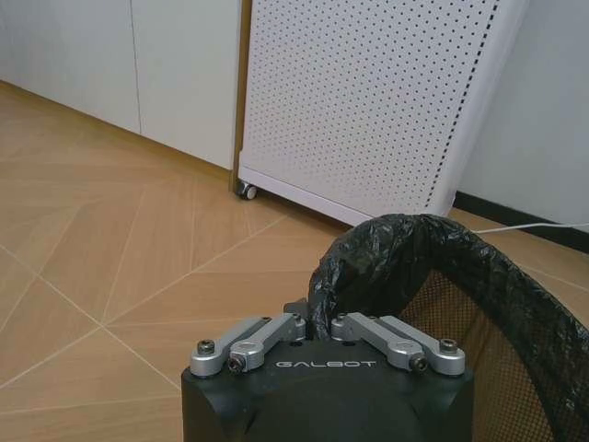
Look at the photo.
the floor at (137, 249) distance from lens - 79 cm
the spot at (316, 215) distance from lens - 104 cm
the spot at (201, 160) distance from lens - 118 cm
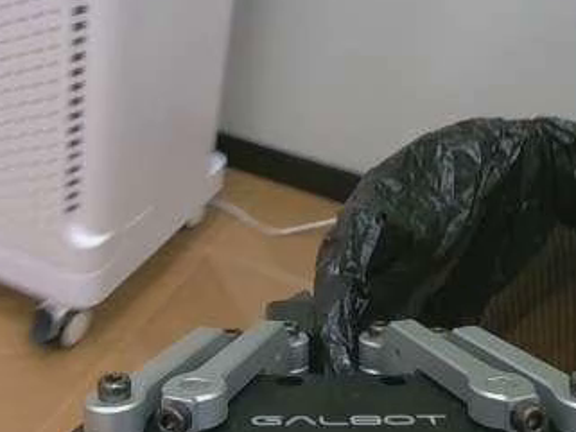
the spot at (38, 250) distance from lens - 71 cm
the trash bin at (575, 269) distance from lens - 29 cm
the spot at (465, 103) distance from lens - 99 cm
